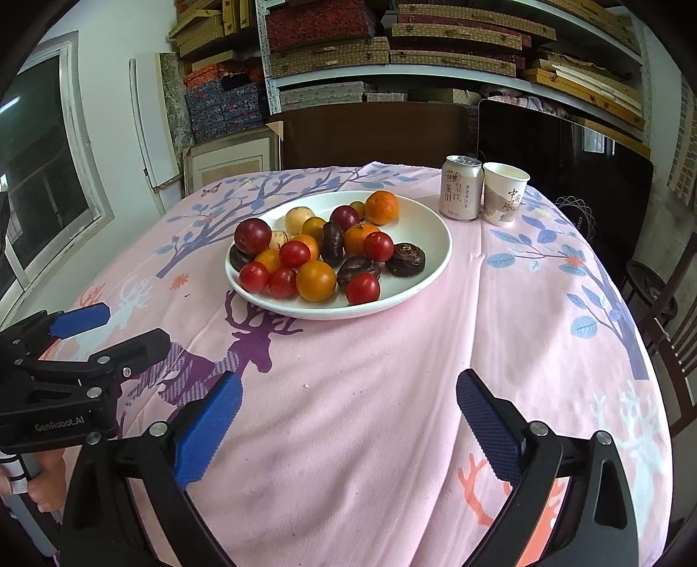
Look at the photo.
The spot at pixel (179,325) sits 10 inches from the camera.
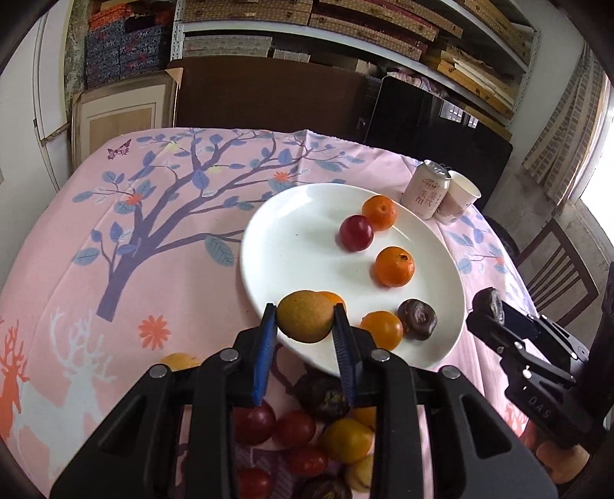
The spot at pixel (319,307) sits 4 inches from the camera.
